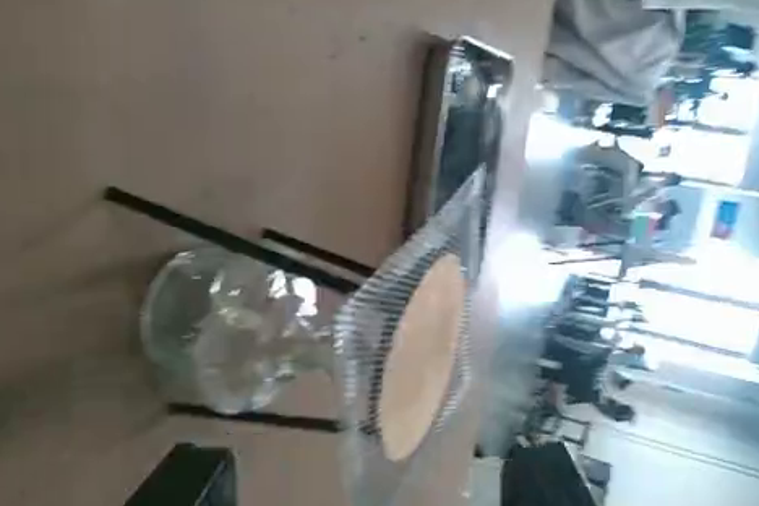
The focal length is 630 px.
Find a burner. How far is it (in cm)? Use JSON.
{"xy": [221, 333], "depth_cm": 27.2}
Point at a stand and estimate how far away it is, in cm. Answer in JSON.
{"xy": [235, 244], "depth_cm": 23.4}
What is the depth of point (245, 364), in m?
0.267
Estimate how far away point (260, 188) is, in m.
0.337
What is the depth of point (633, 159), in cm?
581.8
